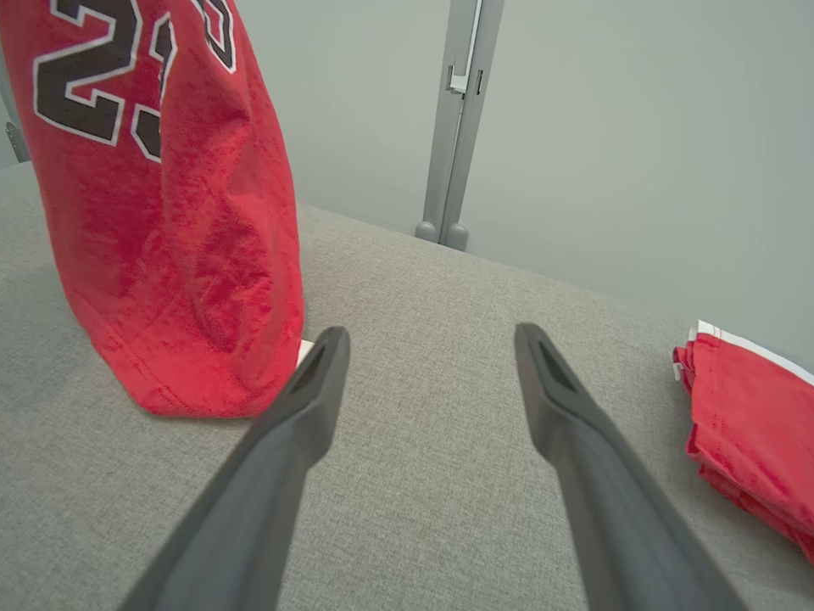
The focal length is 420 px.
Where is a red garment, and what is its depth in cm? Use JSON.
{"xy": [173, 221], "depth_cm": 22.0}
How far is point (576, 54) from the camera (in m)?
0.567
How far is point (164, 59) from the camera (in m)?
0.205
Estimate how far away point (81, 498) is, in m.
0.211
